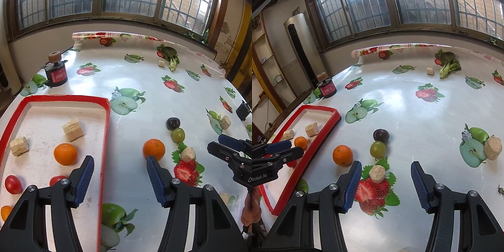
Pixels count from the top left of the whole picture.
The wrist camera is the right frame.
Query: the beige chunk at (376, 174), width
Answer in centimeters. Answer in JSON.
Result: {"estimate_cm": 2.4}
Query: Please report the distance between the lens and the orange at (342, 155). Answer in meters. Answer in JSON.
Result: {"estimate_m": 0.183}
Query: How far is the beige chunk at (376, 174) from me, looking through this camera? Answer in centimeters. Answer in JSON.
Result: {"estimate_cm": 16.2}
